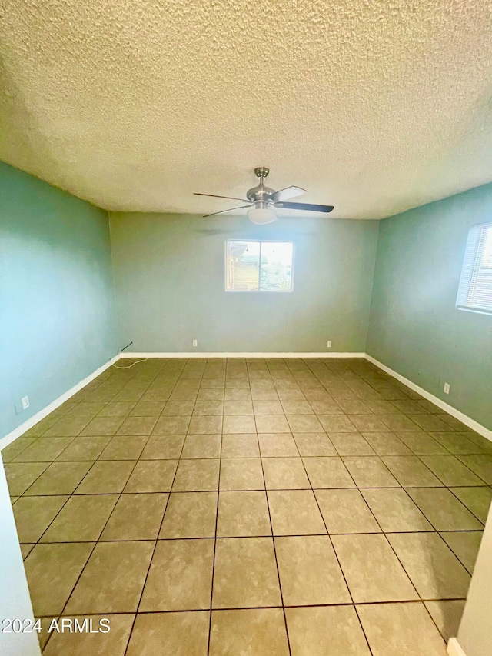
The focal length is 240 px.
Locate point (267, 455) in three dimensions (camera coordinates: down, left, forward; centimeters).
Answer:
(107, -18, 205)

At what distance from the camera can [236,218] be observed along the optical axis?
395 cm

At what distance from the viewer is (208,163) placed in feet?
6.75

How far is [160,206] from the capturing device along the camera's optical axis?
3449 mm

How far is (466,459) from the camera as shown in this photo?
2025 mm

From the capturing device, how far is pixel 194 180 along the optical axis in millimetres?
2436

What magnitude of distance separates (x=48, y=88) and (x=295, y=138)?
142 cm

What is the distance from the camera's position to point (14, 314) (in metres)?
2.22

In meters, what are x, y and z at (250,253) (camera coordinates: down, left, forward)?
(-1.27, -0.07, 4.15)

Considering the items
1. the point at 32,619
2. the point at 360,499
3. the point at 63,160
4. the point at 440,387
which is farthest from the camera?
the point at 440,387

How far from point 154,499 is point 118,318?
3.26m

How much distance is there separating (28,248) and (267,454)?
9.71 feet

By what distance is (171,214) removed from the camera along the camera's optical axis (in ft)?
12.9

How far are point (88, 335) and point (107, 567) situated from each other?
2.82 metres

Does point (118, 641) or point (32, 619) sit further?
point (118, 641)

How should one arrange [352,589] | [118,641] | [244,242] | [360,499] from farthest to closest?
[244,242] > [360,499] > [352,589] > [118,641]

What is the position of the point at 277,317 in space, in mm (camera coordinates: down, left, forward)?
(-192, -569, 4340)

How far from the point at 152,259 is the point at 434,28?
3.85 meters

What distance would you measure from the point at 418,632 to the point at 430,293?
3052mm

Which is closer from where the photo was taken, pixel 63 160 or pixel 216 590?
pixel 216 590

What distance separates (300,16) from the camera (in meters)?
0.89

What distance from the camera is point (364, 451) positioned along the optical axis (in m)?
2.10

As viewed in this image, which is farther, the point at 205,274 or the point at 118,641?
the point at 205,274
